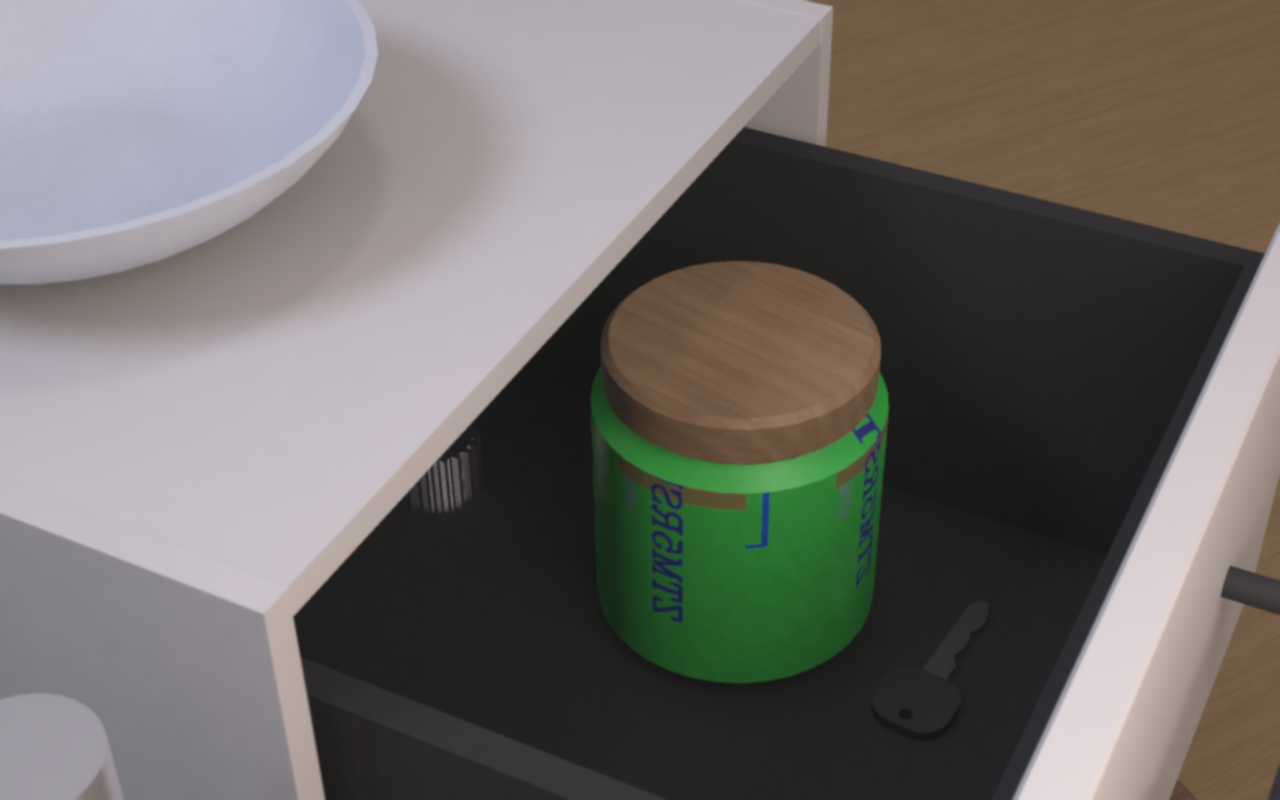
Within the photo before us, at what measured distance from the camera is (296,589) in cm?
36.0

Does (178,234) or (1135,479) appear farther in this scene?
(1135,479)

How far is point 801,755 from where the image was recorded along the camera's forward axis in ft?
1.68

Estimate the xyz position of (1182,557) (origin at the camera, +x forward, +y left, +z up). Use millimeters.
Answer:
(374, -105, -30)

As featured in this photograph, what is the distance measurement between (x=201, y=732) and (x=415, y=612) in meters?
0.17

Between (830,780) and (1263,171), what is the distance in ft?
6.12

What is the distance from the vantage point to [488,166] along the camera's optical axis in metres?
0.47

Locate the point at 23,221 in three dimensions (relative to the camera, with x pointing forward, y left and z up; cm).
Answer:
(44.8, 14.3, 4.1)

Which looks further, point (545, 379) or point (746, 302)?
point (545, 379)

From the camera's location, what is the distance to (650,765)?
511 millimetres

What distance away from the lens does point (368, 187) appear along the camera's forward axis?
46.6cm

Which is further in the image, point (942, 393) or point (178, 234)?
point (942, 393)

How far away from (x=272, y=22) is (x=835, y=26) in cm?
208.0

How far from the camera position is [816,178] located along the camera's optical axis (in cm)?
54.5

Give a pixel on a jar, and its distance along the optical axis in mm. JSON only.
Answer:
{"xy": [738, 470], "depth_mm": 485}

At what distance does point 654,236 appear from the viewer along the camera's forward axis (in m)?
0.58

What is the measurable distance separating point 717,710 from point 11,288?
0.22m

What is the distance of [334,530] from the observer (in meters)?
0.37
